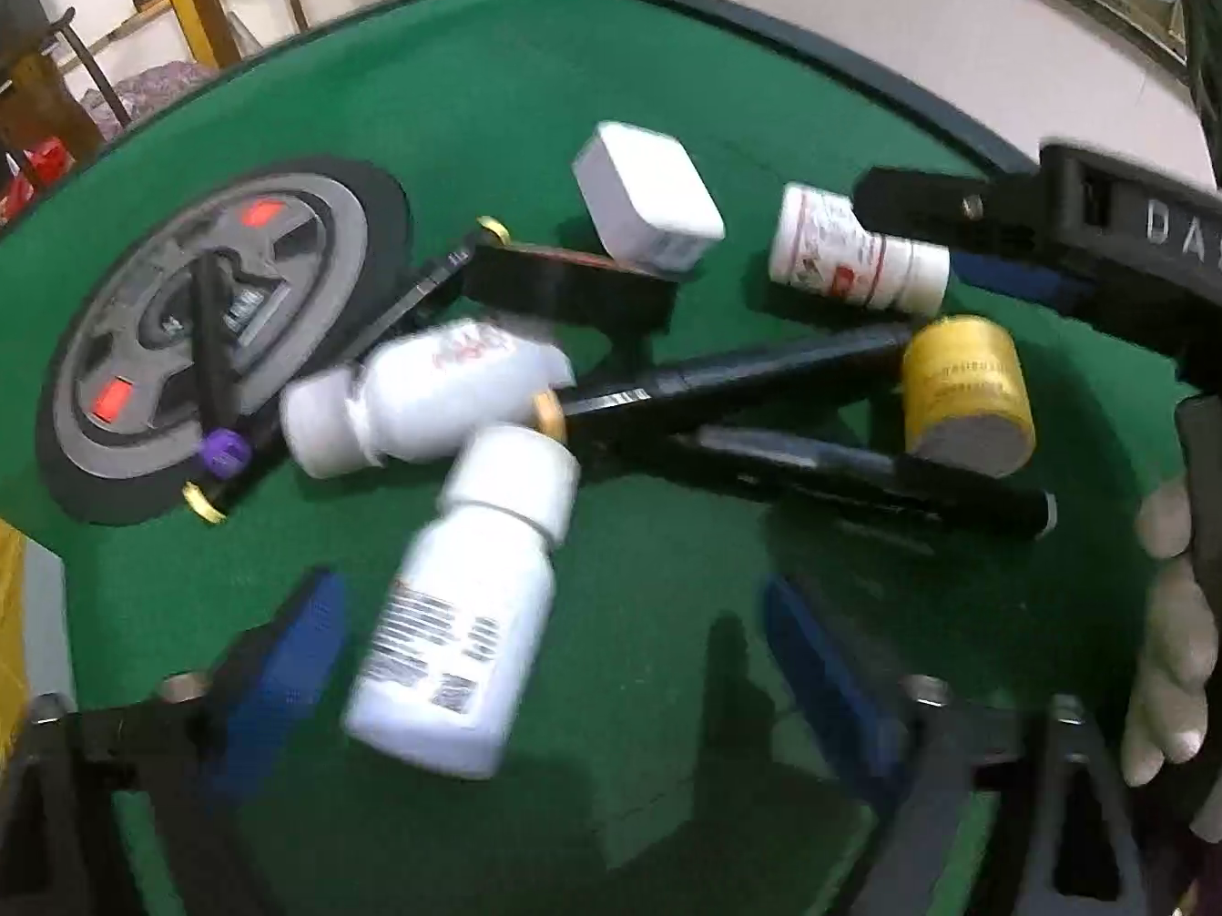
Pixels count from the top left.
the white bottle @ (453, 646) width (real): 3.4cm
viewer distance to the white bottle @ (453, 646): 10.1cm
